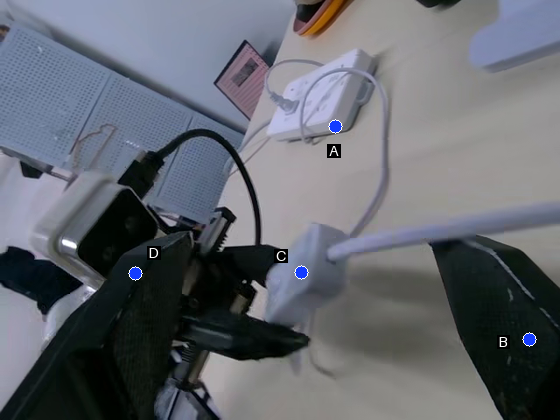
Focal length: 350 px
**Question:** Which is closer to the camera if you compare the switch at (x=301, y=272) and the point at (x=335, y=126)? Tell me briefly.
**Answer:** The switch at (x=301, y=272) is closer to the camera.

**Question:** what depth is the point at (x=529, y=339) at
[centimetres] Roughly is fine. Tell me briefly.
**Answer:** Its depth is about 6 cm.

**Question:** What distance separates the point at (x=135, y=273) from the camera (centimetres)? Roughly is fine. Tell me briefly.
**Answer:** 7 cm from the camera.

